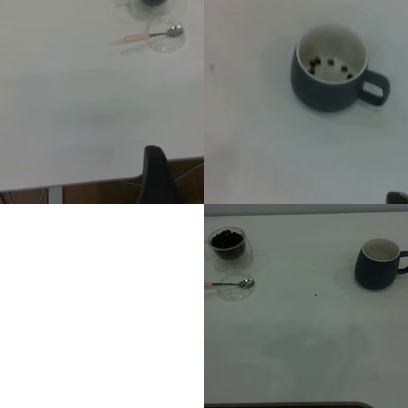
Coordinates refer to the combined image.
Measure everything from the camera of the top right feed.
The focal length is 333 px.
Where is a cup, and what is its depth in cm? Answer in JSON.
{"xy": [327, 83], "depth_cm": 37.1}
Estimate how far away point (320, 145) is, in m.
0.430
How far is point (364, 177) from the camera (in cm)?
42.4
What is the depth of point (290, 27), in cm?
48.5
